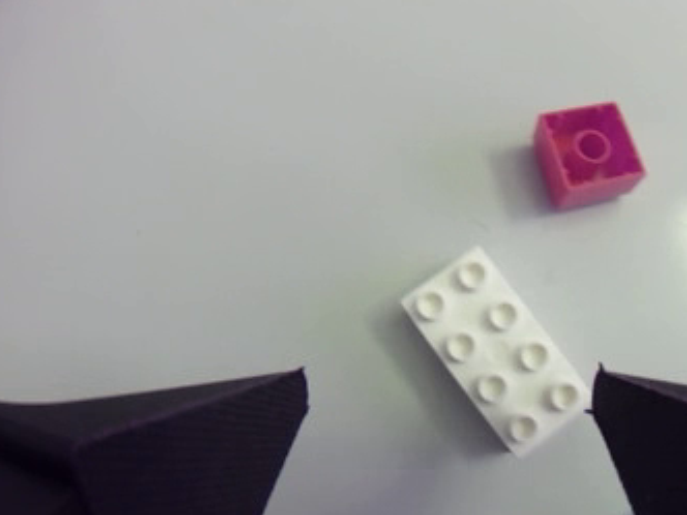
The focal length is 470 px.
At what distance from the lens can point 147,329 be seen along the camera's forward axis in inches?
7.47

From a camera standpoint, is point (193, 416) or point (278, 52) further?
point (278, 52)

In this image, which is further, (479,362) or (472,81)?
(472,81)

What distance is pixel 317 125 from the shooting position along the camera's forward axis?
193 millimetres

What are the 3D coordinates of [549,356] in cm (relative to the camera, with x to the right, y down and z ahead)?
(6.4, 3.2, 13.6)

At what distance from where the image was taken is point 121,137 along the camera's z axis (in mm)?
222

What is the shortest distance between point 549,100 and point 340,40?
98mm

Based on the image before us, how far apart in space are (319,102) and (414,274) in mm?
86

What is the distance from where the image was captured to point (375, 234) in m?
0.17

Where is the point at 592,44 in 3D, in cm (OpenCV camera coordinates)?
(10.7, -9.8, 17.4)

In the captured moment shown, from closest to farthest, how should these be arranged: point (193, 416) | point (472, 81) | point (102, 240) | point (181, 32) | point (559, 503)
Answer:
point (193, 416)
point (559, 503)
point (472, 81)
point (102, 240)
point (181, 32)

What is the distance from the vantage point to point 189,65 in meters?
0.22

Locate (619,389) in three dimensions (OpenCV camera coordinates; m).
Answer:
(0.061, 0.030, 0.089)

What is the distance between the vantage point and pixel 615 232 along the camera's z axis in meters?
0.15

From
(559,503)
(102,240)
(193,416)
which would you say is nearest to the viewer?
(193,416)

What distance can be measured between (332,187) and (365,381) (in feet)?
0.25

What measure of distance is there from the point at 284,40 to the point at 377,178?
0.09 meters

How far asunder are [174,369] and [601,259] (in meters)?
0.17

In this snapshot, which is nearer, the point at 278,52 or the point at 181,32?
the point at 278,52

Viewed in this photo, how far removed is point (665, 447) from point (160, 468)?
0.09m

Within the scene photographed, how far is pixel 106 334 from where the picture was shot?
0.641 ft

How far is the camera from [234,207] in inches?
7.59

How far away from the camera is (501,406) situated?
137mm
